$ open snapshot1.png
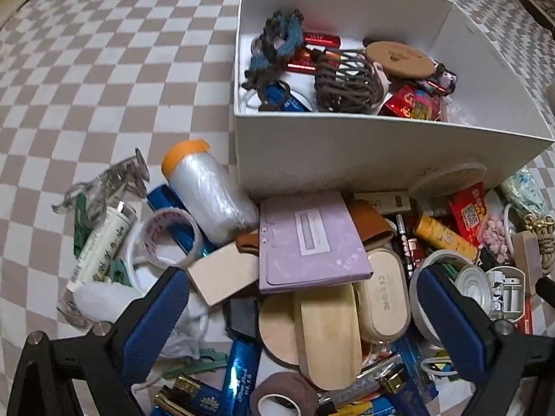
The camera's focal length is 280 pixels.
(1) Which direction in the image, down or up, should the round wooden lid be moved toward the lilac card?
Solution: down
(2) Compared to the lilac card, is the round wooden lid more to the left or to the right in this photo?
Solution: right
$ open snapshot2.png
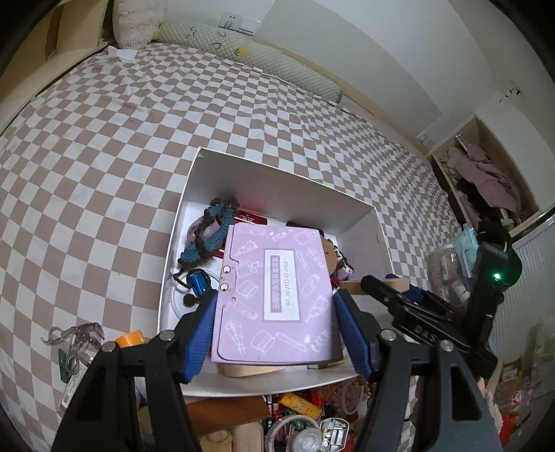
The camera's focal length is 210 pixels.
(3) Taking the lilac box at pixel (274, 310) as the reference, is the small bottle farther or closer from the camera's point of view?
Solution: farther
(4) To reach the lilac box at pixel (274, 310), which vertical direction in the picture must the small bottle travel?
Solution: up
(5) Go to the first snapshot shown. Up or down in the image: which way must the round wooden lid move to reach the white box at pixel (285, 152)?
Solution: down
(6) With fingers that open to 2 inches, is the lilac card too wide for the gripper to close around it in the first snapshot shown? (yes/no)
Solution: yes
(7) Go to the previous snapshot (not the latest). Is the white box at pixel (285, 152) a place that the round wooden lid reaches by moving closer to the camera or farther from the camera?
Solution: closer
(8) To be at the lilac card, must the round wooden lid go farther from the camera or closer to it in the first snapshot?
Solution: closer
